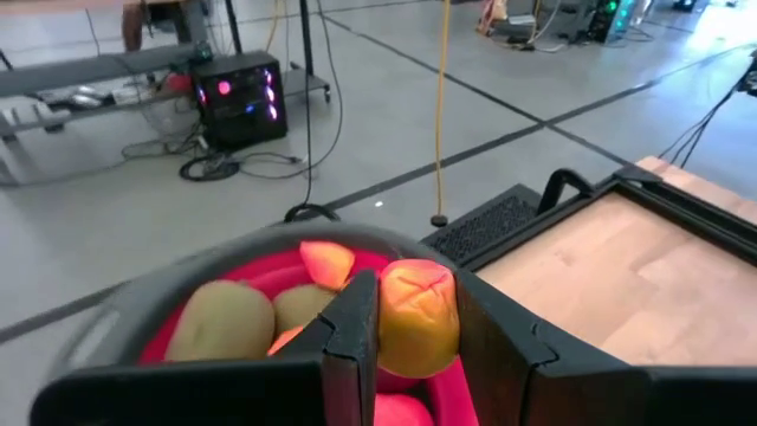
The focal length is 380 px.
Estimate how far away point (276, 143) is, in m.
2.495
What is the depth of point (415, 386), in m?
0.215
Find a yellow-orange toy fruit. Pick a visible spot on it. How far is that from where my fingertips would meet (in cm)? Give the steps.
Where the fingertips would meet: pixel (417, 283), depth ≈ 11.0 cm
Yellow-orange toy fruit: pixel (419, 323), depth ≈ 9.2 cm
Ahead = object depth − fingertip depth = 9.2 − 11.0 = -1.8 cm
Right of the fingertips ≈ -0.1 cm
Down from the fingertips ≈ 0.7 cm
Straight-line distance = √(ahead² + right² + down²) = √((-1.8)² + (-0.1)² + 0.7²) = 1.9 cm
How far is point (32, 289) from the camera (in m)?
1.544
